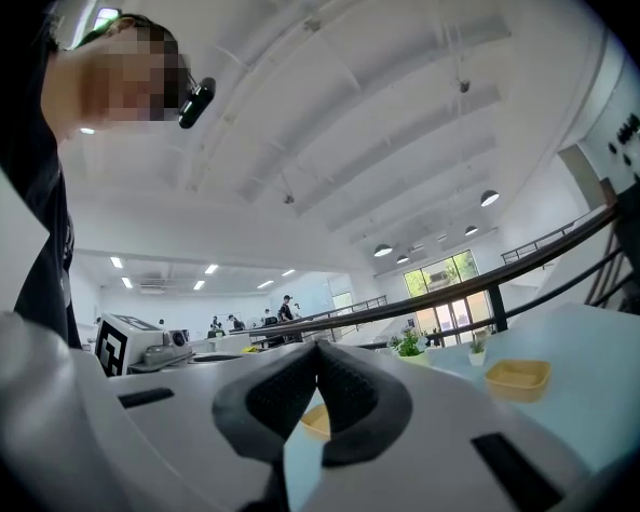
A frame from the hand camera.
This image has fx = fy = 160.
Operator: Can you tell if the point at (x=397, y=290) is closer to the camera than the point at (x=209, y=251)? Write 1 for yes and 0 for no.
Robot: 0
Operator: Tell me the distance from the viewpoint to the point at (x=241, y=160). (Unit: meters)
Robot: 2.34 meters
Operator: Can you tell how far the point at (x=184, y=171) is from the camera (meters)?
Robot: 1.88 meters
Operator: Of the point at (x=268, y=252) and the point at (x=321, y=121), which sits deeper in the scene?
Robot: the point at (x=268, y=252)
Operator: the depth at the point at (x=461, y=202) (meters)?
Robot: 4.43 meters
